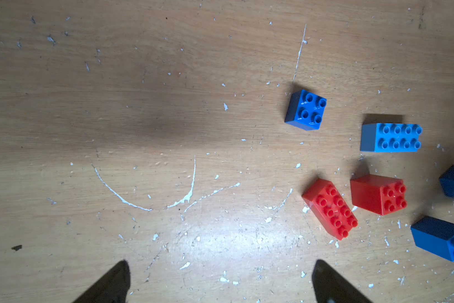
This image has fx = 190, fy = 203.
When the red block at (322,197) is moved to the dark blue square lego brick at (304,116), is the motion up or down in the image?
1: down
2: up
2
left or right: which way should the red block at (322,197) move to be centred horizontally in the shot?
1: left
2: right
1
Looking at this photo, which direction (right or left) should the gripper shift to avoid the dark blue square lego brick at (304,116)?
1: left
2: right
1
